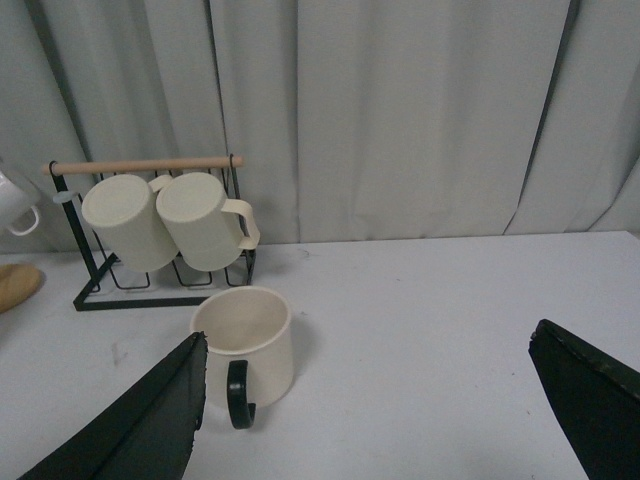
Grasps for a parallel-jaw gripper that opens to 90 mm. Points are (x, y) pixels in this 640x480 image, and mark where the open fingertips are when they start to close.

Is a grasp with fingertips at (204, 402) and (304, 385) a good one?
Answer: No

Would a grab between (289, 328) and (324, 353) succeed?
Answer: No

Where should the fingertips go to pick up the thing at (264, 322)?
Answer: [[209, 368], [300, 334]]

